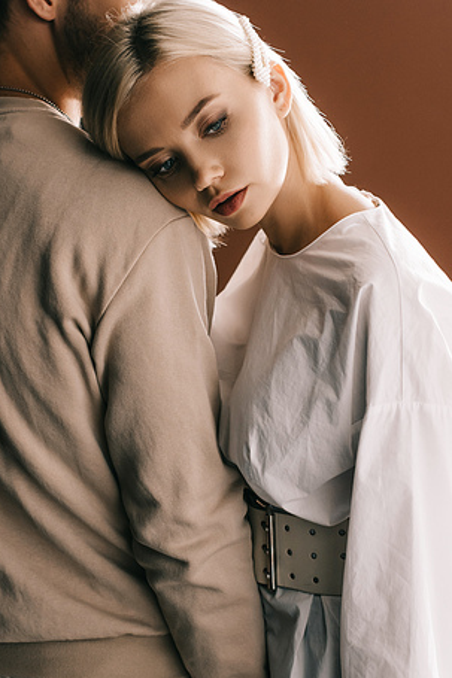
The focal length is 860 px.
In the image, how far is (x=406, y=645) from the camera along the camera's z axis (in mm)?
797

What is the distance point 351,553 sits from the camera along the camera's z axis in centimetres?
81

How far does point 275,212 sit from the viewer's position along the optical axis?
1041mm

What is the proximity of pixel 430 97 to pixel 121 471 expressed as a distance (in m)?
1.54

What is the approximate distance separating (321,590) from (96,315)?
38 centimetres

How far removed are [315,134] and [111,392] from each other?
42cm

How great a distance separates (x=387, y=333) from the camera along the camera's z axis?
0.82 metres

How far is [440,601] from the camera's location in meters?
0.81

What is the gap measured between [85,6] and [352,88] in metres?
1.17

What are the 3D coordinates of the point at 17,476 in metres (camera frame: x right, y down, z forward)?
(-0.22, 0.14, 0.88)

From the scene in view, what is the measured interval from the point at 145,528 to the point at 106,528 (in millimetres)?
65

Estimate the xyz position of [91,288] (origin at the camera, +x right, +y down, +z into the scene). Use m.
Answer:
(-0.13, -0.05, 0.83)

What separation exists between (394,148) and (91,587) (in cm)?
150

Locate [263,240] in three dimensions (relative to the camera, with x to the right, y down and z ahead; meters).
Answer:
(0.05, -0.13, 1.15)

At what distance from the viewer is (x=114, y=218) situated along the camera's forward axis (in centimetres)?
84

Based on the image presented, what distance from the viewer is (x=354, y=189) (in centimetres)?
101

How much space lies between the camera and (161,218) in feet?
2.85

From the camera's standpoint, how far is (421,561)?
31.4 inches
